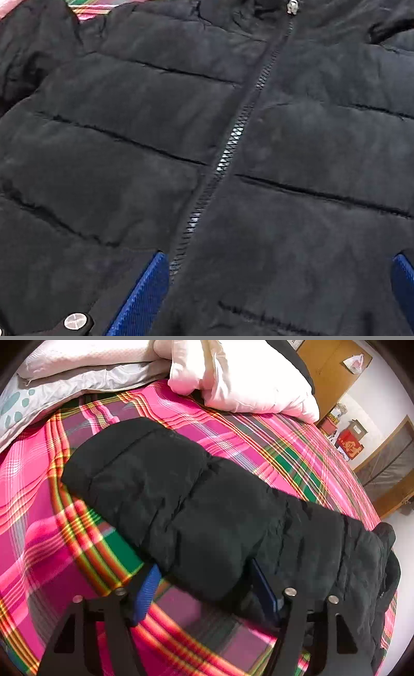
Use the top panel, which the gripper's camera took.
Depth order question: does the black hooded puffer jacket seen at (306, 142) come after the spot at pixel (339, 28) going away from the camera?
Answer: no
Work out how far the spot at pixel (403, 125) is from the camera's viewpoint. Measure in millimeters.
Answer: 188
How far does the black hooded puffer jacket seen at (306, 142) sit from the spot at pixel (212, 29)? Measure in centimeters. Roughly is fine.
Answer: 15
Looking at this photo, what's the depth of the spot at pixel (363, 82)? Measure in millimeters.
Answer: 214
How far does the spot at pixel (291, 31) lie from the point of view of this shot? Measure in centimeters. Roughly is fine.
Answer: 26
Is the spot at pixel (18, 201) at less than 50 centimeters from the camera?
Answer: yes
